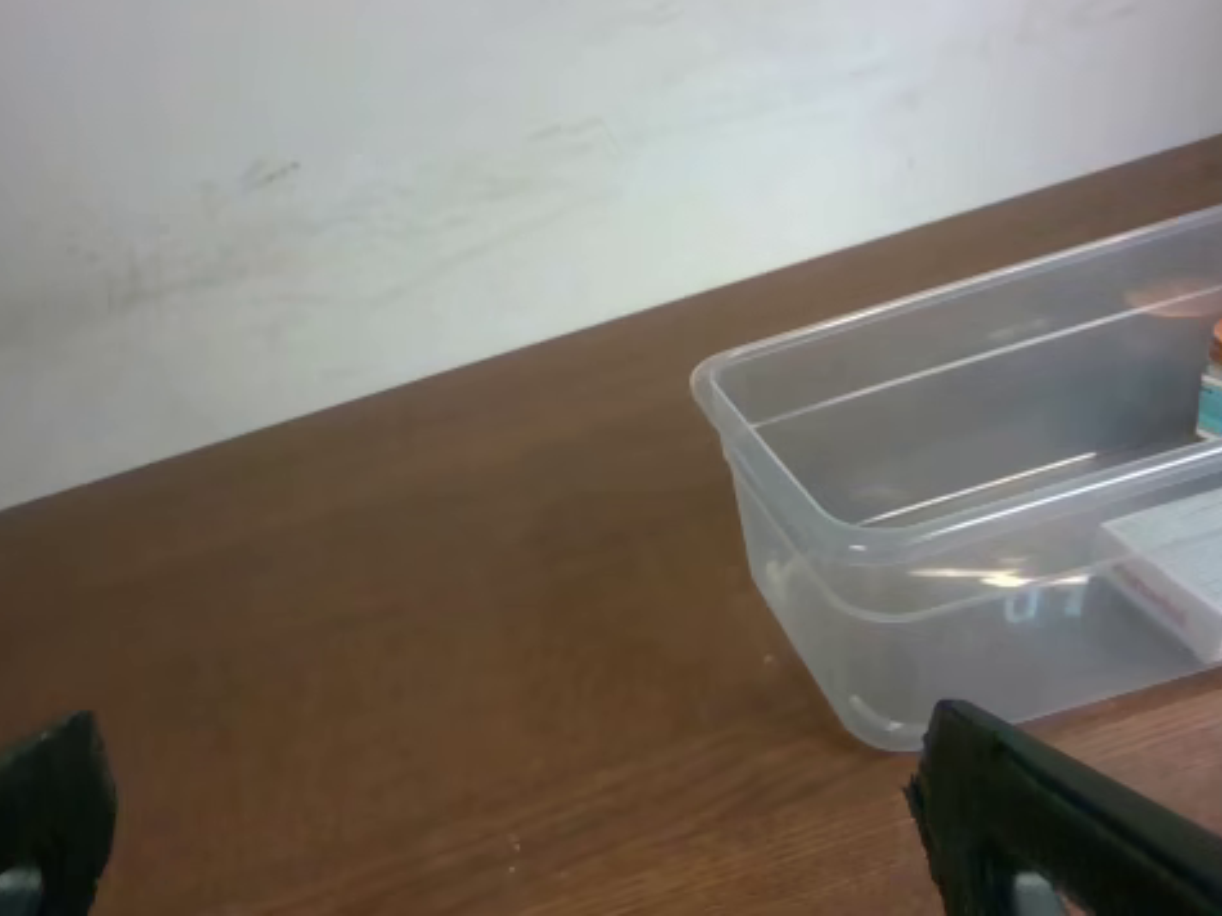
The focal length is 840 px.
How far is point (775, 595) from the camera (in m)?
0.320
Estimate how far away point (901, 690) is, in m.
0.254
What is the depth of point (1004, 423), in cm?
35.1
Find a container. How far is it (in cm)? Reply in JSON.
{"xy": [950, 425], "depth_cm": 34.8}
